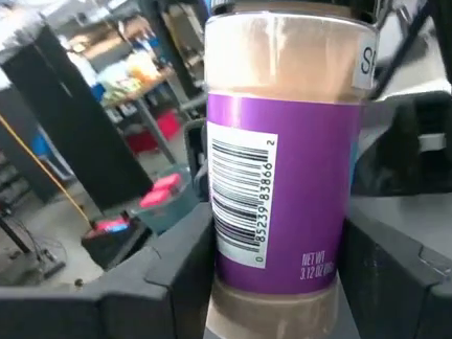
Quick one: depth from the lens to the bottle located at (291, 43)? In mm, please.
71
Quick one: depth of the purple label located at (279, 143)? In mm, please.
76
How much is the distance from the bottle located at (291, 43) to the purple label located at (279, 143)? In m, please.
0.022
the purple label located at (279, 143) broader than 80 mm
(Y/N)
N
